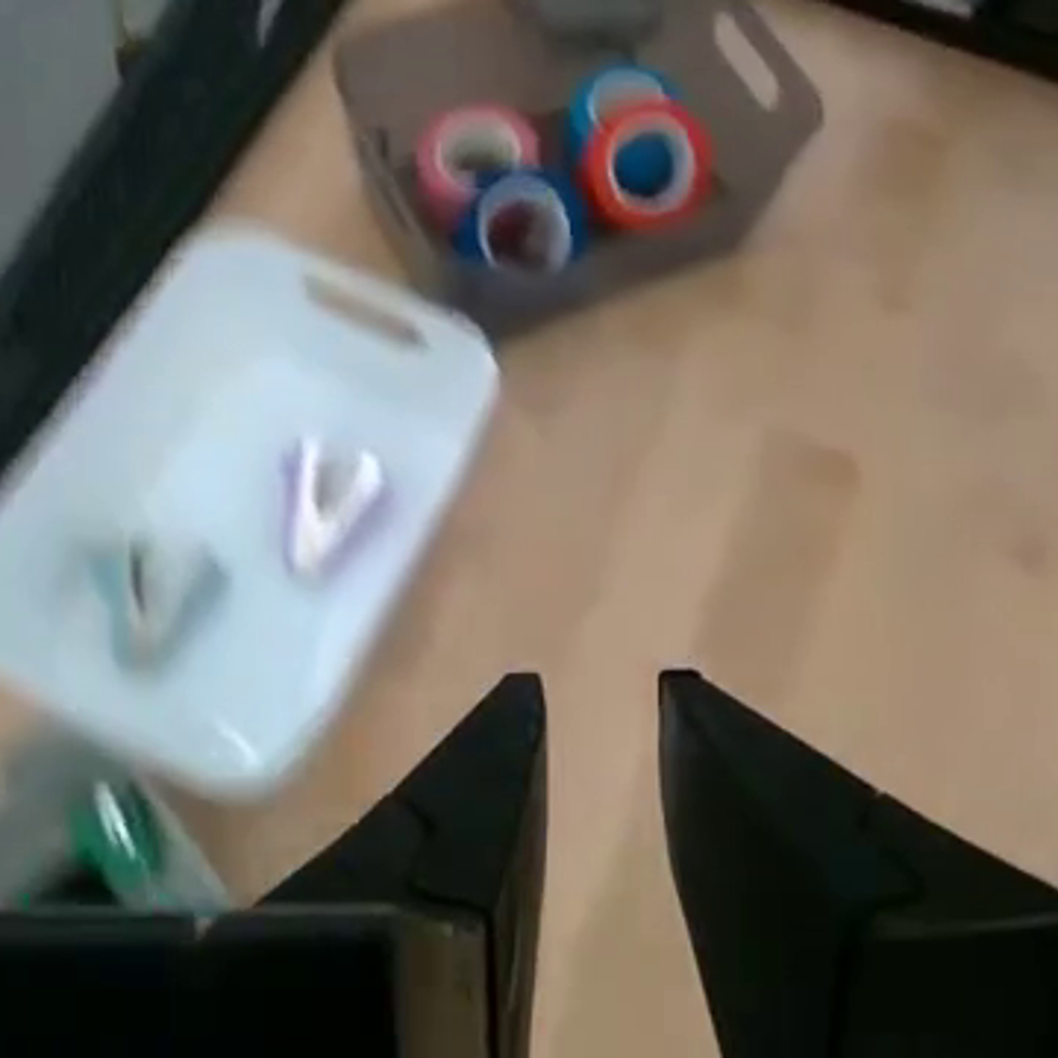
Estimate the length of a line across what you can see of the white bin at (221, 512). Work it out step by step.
Real size ≈ 20.0 cm
Opposite edges: (84, 733), (344, 266)
Size in the image = √((344 - 84)² + (733 - 266)²) = 534 px
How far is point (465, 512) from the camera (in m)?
0.43
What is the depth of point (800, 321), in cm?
47.8
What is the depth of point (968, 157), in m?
0.52
